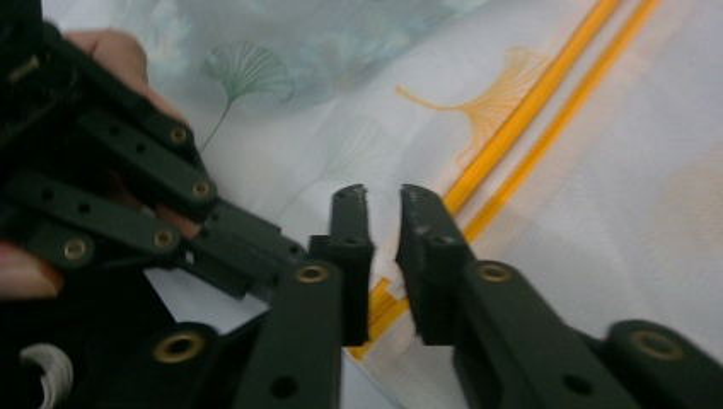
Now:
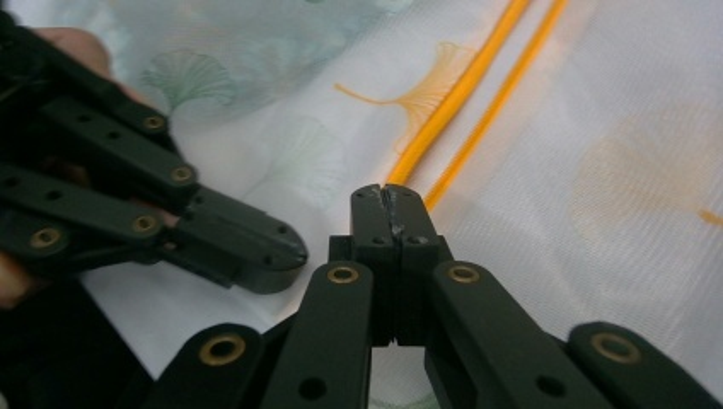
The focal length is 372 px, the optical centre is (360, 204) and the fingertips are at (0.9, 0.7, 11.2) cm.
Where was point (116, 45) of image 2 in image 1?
[178, 33]
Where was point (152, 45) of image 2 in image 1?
[213, 35]
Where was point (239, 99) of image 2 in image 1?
[296, 95]
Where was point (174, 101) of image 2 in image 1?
[232, 93]
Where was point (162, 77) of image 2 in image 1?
[222, 69]
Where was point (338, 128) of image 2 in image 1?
[397, 131]
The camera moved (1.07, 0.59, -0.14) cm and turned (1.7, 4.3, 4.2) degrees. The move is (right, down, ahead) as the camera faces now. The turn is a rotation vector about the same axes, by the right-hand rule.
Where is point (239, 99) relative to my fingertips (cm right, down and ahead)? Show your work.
Match in image 1: (296, 95)
Lens distortion: small
Without the rotation = (296, 95) rotated by (-1.7, -4.3, -4.2) degrees = (260, 111)
Disparity in x = 260 − 239 = 21 px
Pixels from centre = 260 − 360 = -100 px
Depth = (focal length × move right − pixels from centre × move ahead) ÷ disparity = (372 × 1.07 − (-100) × (-0.14)) ÷ 21 = (398.04 − 14) ÷ 21 = 384.04 ÷ 21 = 18.3 cm
Right of the camera = (x − centre x) × depth ÷ focal length = (239 − 360) × 18.3 ÷ 372 = -6.0 cm
Down from the camera = (y − centre y) × depth ÷ focal length = (99 − 204) × 18.3 ÷ 372 = -5.2 cm
From the fingertips = (right, down, depth) − fingertips = (-6.0, -5.2, 18.3) − (0.9, 0.7, 11.2) = (-6.9, -5.9, 7.1) cm
Would closing now pinch that exact spot? no
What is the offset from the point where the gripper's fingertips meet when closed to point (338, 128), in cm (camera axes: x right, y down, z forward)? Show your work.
Match in image 1: (397, 131)
Lens distortion: small
Without the rotation = (397, 131) rotated by (-1.7, -4.3, -4.2) degrees = (364, 141)
Disparity in x = 364 − 338 = 26 px
Pixels from centre = 364 − 360 = 4 px
Depth = (focal length × move right − pixels from centre × move ahead) ÷ disparity = (372 × 1.07 − 4 × (-0.14)) ÷ 26 = (398.04 − (-0.56)) ÷ 26 = 398.6 ÷ 26 = 15.3 cm
Right of the camera = (x − centre x) × depth ÷ focal length = (338 − 360) × 15.3 ÷ 372 = -0.9 cm
Down from the camera = (y − centre y) × depth ÷ focal length = (128 − 204) × 15.3 ÷ 372 = -3.1 cm
From the fingertips = (right, down, depth) − fingertips = (-0.9, -3.1, 15.3) − (0.9, 0.7, 11.2) = (-1.8, -3.8, 4.1) cm
Would closing now pinch that exact spot? no
